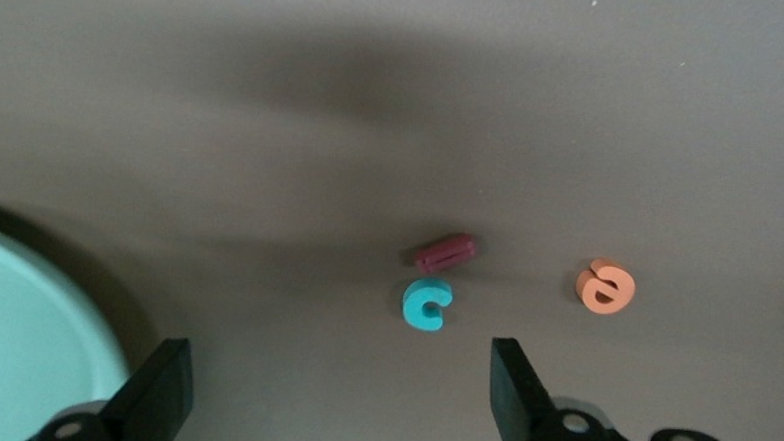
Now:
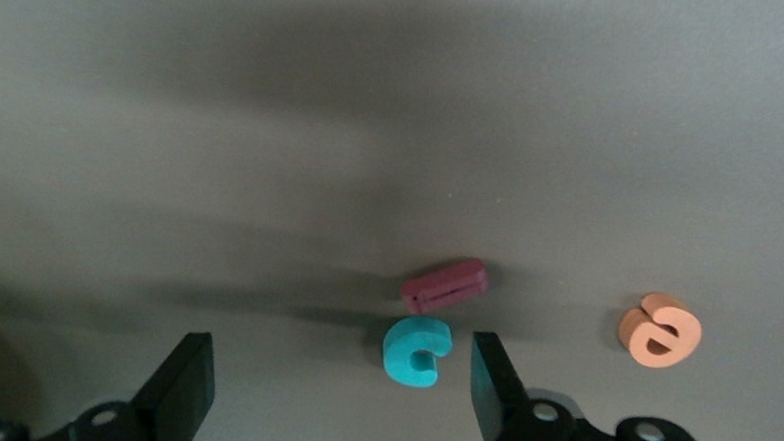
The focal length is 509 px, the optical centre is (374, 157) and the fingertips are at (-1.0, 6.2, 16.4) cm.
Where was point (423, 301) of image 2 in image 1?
[430, 264]
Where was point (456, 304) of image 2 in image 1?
[453, 265]
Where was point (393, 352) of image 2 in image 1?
[409, 303]
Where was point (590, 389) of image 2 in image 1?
[557, 332]
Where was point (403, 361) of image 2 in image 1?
[417, 310]
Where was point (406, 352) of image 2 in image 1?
[419, 303]
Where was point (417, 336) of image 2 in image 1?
[427, 291]
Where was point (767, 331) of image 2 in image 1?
[685, 285]
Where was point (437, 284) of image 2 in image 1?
[439, 251]
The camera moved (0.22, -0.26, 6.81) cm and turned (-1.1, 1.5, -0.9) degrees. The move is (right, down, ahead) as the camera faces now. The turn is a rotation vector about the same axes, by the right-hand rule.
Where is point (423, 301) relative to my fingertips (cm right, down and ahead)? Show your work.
Same point in image 1: (430, 264)
Lens distortion: small
With the camera's turn undone = (430, 264) rotated by (1.1, -1.5, 0.9) degrees = (415, 254)
Disparity in y = 254 − 301 = -47 px
Pixels from centre = 254 − 157 = 97 px
Depth = (focal length × move down − pixels from centre × move ahead) / disparity = (509 × (-0.26) − 97 × 6.81) / (-47) = (-132.34 − 660.57) / (-47) = -792.91 / (-47) = 16.9 cm
Right of the camera = (x − centre x) × depth / focal length = (423 − 374) × 16.9 / 509 = 1.6 cm
Down from the camera = (y − centre y) × depth / focal length = (301 − 157) × 16.9 / 509 = 4.8 cm
Offset = (right, down, depth) − fingertips = (1.6, 4.8, 16.9) − (-1.0, 6.2, 16.4) = (2.6, -1.4, 0.5) cm
Would the fingertips close on that exact spot? maybe
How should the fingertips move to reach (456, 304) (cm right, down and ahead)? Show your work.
Same point in image 1: (453, 265)
Lens distortion: small
With the camera's turn undone = (453, 265) rotated by (1.1, -1.5, 0.9) degrees = (438, 256)
Disparity in y = 256 − 304 = -48 px
Pixels from centre = 256 − 157 = 99 px
Depth = (focal length × move down − pixels from centre × move ahead) / disparity = (509 × (-0.26) − 99 × 6.81) / (-48) = (-132.34 − 674.19) / (-48) = -806.53 / (-48) = 16.8 cm
Right of the camera = (x − centre x) × depth / focal length = (456 − 374) × 16.8 / 509 = 2.7 cm
Down from the camera = (y − centre y) × depth / focal length = (304 − 157) × 16.8 / 509 = 4.9 cm
Offset = (right, down, depth) − fingertips = (2.7, 4.9, 16.8) − (-1.0, 6.2, 16.4) = (3.7, -1.3, 0.4) cm
Would the fingertips close on that exact spot? maybe
